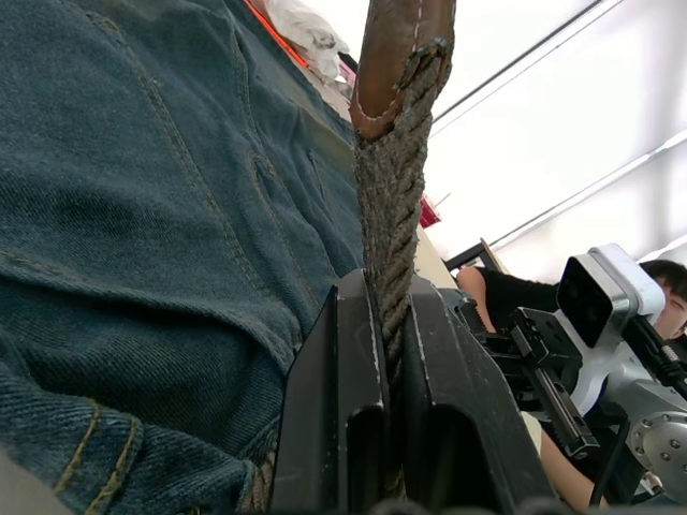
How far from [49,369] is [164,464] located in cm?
3.4

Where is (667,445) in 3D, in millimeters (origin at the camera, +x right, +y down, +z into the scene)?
(178, 103, 230)

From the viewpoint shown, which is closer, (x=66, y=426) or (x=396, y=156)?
(x=396, y=156)

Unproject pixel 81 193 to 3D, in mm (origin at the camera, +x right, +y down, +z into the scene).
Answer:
(-91, -22, 145)

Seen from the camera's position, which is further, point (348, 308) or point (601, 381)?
point (601, 381)

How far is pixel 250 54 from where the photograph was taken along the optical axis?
33.2cm

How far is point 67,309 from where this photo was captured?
0.360 ft

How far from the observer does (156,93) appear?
224mm

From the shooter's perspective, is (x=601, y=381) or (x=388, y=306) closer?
(x=388, y=306)

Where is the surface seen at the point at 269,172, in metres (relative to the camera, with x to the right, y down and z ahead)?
(-0.048, -0.056, 0.278)

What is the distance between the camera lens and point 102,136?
0.569 ft

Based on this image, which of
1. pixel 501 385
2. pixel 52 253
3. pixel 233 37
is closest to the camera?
pixel 501 385

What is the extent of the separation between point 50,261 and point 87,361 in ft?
0.117

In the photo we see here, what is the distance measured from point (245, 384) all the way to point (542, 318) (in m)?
0.191

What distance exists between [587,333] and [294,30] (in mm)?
552

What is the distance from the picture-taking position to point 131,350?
11.5 centimetres

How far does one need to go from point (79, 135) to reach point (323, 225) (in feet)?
0.521

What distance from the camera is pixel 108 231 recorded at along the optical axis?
0.146 metres

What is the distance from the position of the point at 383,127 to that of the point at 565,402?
0.203 m

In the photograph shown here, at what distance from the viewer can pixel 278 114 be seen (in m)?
0.347

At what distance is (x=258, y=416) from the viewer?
0.147m

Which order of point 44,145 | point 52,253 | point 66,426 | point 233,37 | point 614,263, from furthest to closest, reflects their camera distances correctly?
point 233,37 > point 614,263 > point 44,145 > point 52,253 > point 66,426

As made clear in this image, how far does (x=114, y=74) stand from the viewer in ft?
0.665
